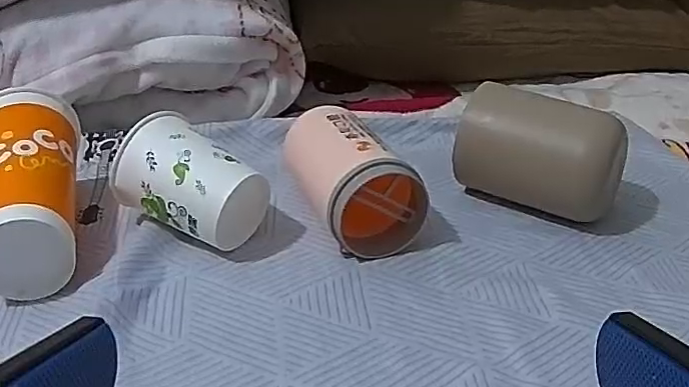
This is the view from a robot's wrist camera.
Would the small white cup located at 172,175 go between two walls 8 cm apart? Yes.
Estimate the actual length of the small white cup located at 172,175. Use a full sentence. The object referred to as the small white cup located at 172,175 is roughly 9.8 cm long.
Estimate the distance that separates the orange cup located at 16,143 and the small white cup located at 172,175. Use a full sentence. The distance of the orange cup located at 16,143 from the small white cup located at 172,175 is about 9.9 cm.
